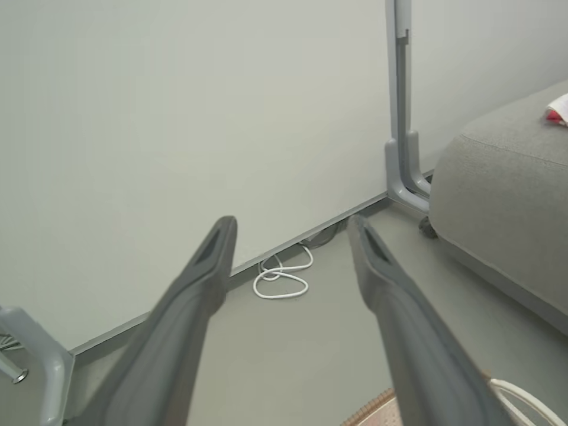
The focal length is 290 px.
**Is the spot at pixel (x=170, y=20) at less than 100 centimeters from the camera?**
yes

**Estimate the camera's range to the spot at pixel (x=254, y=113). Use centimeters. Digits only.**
60.3

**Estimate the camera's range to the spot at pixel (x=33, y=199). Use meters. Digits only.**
0.513

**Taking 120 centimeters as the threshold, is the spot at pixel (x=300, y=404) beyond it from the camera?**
no

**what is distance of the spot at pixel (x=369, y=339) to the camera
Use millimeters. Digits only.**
593

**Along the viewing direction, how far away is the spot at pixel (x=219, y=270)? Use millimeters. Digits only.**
85

